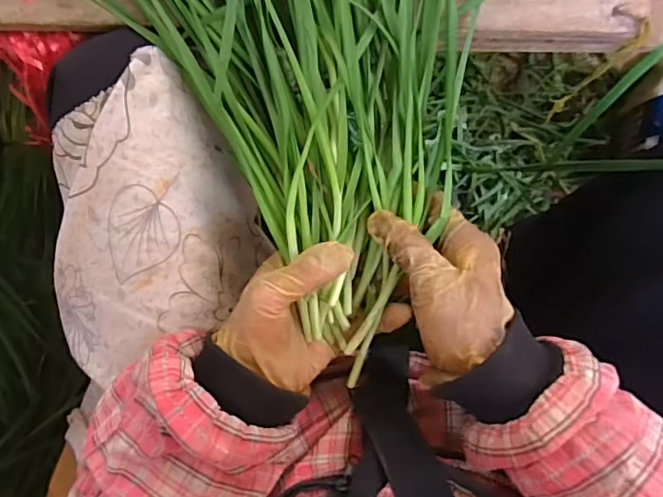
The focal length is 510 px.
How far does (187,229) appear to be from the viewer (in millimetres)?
332

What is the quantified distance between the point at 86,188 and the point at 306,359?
0.180 m

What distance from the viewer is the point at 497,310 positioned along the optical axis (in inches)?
11.82

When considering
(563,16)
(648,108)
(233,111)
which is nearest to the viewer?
(233,111)

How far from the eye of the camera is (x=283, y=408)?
1.015 ft

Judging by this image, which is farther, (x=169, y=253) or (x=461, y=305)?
(x=169, y=253)

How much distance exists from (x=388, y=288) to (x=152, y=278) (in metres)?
0.152

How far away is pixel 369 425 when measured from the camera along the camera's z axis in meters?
0.334

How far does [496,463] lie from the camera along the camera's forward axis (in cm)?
29.1

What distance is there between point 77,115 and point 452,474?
32.3 centimetres

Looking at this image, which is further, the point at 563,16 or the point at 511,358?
the point at 563,16

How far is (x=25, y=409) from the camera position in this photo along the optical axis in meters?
0.556

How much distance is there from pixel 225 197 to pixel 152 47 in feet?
0.372

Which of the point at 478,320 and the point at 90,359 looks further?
the point at 90,359

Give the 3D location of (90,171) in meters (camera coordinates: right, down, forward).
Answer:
(-0.157, -0.050, 0.306)

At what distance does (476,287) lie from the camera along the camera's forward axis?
0.296m

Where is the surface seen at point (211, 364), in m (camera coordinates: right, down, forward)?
(-0.074, 0.069, 0.298)

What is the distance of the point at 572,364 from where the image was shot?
11.93 inches

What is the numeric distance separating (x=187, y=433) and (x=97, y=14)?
0.962ft

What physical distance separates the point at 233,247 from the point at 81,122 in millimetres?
139

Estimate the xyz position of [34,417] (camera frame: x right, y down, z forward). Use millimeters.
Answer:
(-357, 203, 569)

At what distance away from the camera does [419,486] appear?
0.314m

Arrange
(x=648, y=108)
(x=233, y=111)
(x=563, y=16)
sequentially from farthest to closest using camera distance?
(x=648, y=108)
(x=563, y=16)
(x=233, y=111)
